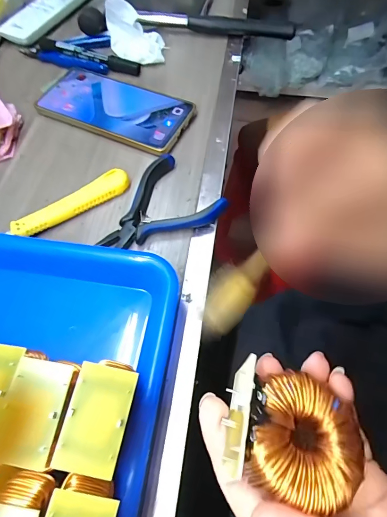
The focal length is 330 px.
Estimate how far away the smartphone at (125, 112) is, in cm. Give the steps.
Edge pixels: (47, 90), (184, 130)
Real size across the line of sight ~ 15.2 cm
Apparent size = sqrt((184 - 47)**2 + (130 - 90)**2) = 143 px
Distance from the camera = focal length * real size / apparent size = 330 * 15.2 / 143 = 35.1 cm
